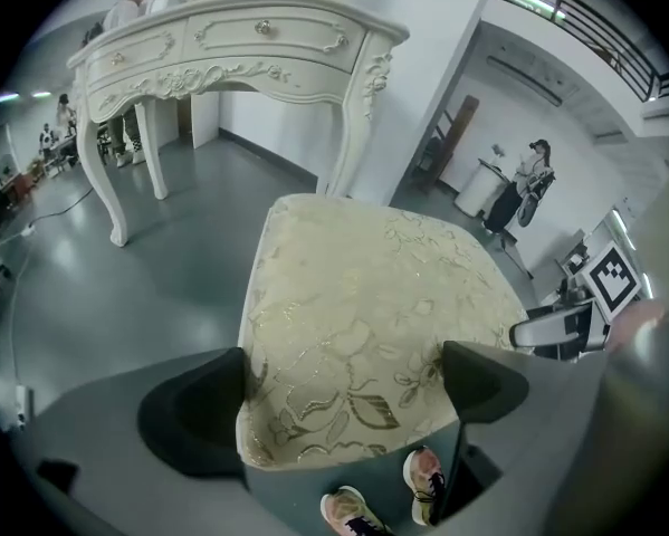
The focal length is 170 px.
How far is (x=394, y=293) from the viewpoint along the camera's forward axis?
0.114 meters

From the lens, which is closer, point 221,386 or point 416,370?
point 221,386

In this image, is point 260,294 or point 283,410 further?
point 260,294

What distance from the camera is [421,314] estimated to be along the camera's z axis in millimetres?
107

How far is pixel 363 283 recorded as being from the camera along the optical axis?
0.377 ft

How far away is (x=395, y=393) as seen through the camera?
0.082m

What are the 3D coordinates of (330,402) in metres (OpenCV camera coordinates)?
(-0.003, 0.071, 0.075)

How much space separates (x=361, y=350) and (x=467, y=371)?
6.1cm

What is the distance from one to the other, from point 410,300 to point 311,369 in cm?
7.9

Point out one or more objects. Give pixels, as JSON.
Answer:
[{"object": "white carved dressing table", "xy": [232, 53]}]

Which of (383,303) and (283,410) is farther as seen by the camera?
(383,303)

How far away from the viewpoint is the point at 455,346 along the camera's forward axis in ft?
0.271

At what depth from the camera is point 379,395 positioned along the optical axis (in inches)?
3.16

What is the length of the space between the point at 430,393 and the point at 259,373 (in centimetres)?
10.5

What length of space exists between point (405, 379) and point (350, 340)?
4.3cm

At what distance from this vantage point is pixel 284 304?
10.3cm

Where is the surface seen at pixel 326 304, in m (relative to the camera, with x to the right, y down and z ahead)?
(-0.005, 0.023, 0.106)

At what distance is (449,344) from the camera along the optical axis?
0.089 metres
